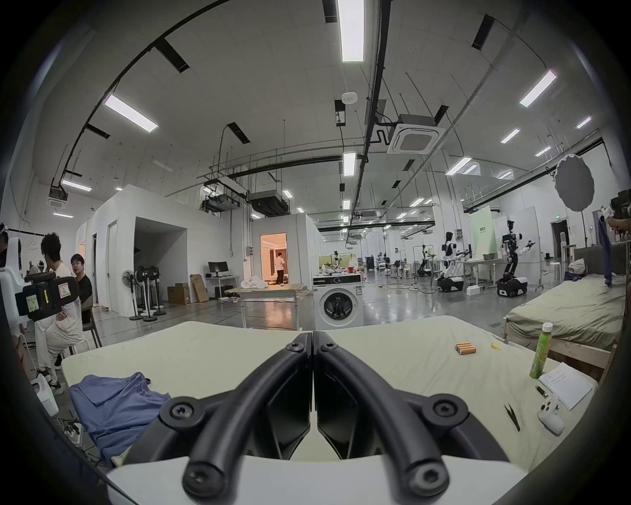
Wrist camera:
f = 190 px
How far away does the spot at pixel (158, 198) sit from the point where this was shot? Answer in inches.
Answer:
I'd estimate 150.8 inches.
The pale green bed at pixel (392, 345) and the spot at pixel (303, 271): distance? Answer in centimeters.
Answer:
It's about 654.5 centimeters.
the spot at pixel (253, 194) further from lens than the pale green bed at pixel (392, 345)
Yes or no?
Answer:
Yes
